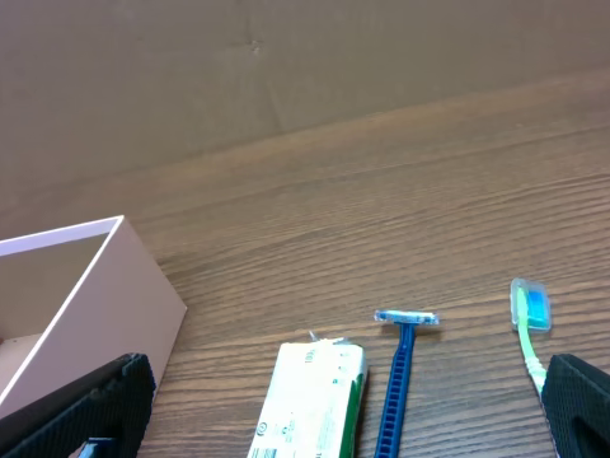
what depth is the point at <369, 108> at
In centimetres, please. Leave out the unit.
59.6
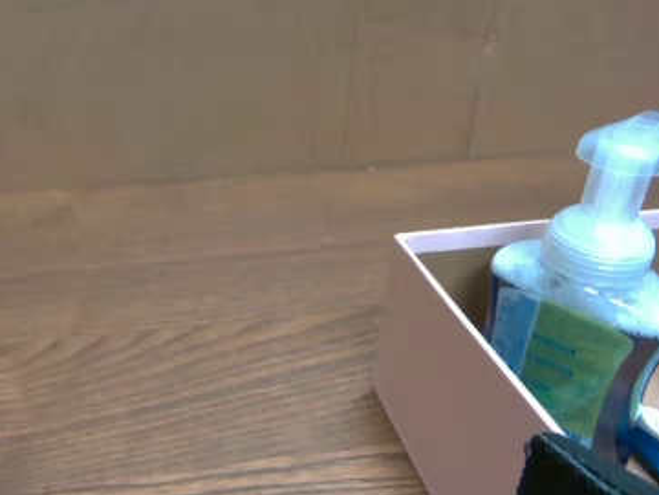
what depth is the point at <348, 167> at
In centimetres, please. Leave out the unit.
66.0
